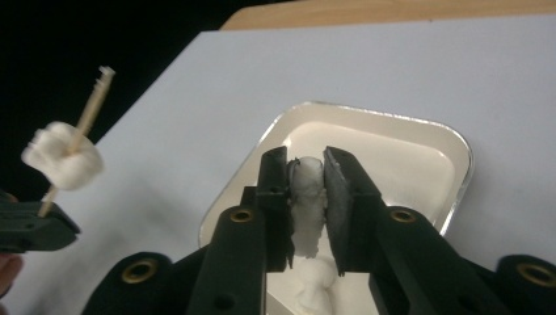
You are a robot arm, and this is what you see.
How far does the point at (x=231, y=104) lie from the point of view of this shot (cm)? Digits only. 33.5
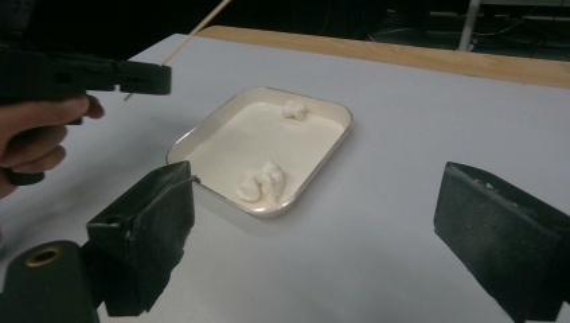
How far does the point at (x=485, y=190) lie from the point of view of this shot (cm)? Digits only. 7.3
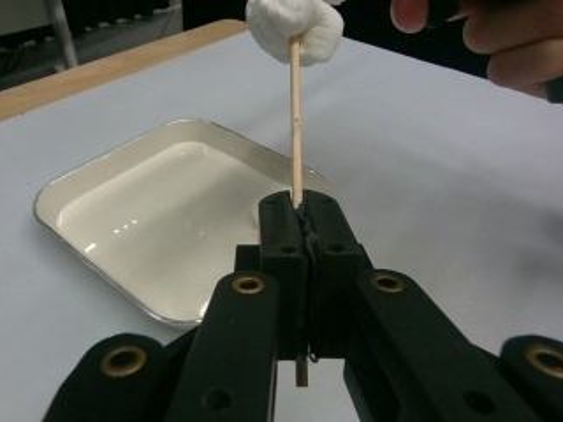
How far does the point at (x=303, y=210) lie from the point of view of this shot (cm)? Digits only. 10.4
